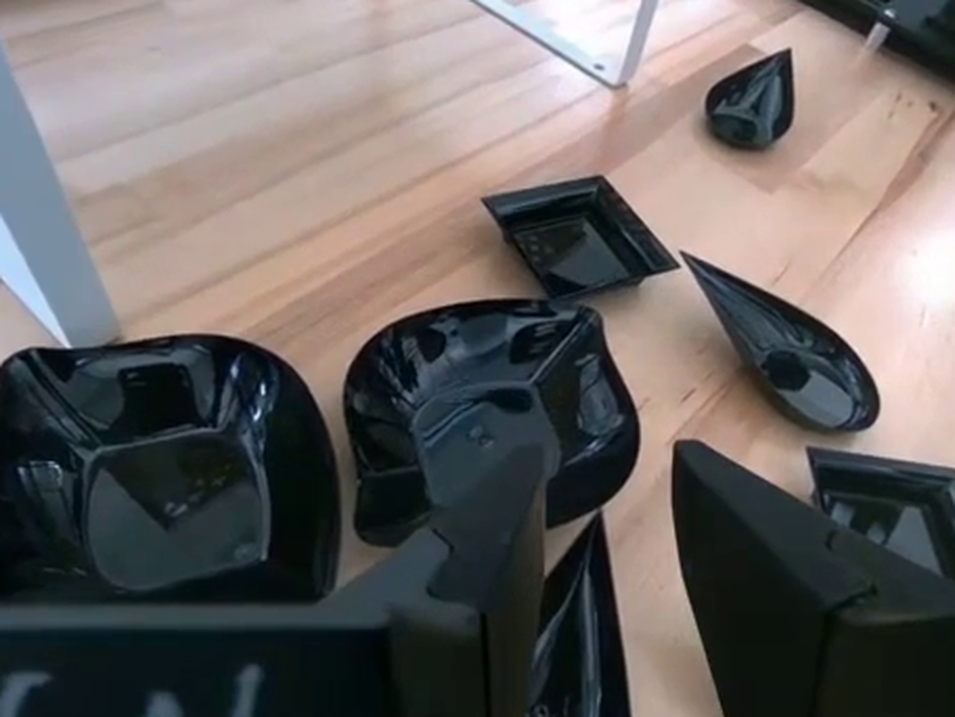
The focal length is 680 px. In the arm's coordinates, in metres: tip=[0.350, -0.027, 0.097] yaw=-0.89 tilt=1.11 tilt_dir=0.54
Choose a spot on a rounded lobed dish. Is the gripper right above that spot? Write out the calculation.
Rounded lobed dish: pixel (484, 403)
Going straight down, the gripper lands at: (487, 678)
Offset right in the picture ≈ -0.009 m
Offset up in the picture ≈ 0.082 m
Picture right, in the arm's axes = (cos(yaw), sin(yaw)) = (cos(-0.89), sin(-0.89)) = (0.629, -0.777)
Picture up, in the arm's axes = (-sin(yaw), cos(yaw)) = (0.777, 0.629)
Move = offset right · picture right + offset up · picture up = -0.009 · (0.629, -0.777) + 0.082 · (0.777, 0.629) = (0.058, 0.059) m
Target = tip + move = (0.350, -0.027) + (0.058, 0.059) = (0.408, 0.032) m
Length of the move = √(0.058² + 0.059²) = 0.083 m
Lined up (within 0.02 m)? 0.083 ≥ 0.02, so no
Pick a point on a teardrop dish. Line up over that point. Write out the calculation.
Teardrop dish: pixel (780, 353)
Going straight down, the gripper lands at: (487, 678)
Offset right in the picture ≈ 0.105 m
Offset up in the picture ≈ 0.121 m
Picture right, in the arm's axes = (cos(yaw), sin(yaw)) = (cos(-0.89), sin(-0.89)) = (0.629, -0.777)
Picture up, in the arm's axes = (-sin(yaw), cos(yaw)) = (0.777, 0.629)
Move = offset right · picture right + offset up · picture up = 0.105 · (0.629, -0.777) + 0.121 · (0.777, 0.629) = (0.160, -0.005) m
Target = tip + move = (0.350, -0.027) + (0.160, -0.005) = (0.510, -0.032) m
Length of the move = √(0.160² + (-0.005)²) = 0.160 m
Already lined up (within 0.02 m)? 0.160 ≥ 0.02, so no
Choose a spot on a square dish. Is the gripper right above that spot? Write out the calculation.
Square dish: pixel (579, 231)
Going straight down, the gripper lands at: (487, 678)
Offset right in the picture ≈ 0.026 m
Offset up in the picture ≈ 0.182 m
Picture right, in the arm's axes = (cos(yaw), sin(yaw)) = (cos(-0.89), sin(-0.89)) = (0.629, -0.777)
Picture up, in the arm's axes = (-sin(yaw), cos(yaw)) = (0.777, 0.629)
Move = offset right · picture right + offset up · picture up = 0.026 · (0.629, -0.777) + 0.182 · (0.777, 0.629) = (0.158, 0.094) m
Target = tip + move = (0.350, -0.027) + (0.158, 0.094) = (0.508, 0.067) m
Length of the move = √(0.158² + 0.094²) = 0.184 m
Lined up (within 0.02 m)? 0.184 ≥ 0.02, so no
